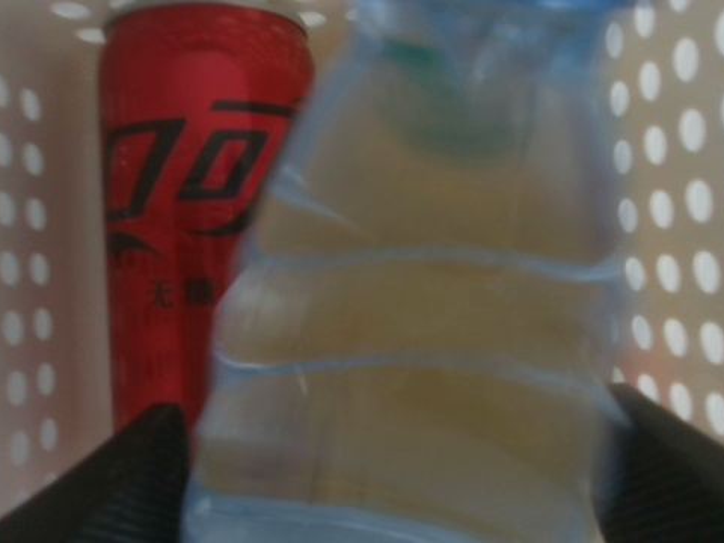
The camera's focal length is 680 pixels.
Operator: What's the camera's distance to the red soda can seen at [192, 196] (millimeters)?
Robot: It's about 187 millimeters away.
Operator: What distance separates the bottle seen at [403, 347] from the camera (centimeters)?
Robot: I'd estimate 19.3 centimeters.
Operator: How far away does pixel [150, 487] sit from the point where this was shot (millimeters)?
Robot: The depth is 100 millimeters.
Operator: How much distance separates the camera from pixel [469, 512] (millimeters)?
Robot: 155 millimeters from the camera.
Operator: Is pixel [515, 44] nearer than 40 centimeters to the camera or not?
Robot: yep
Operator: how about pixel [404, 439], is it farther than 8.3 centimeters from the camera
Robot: yep
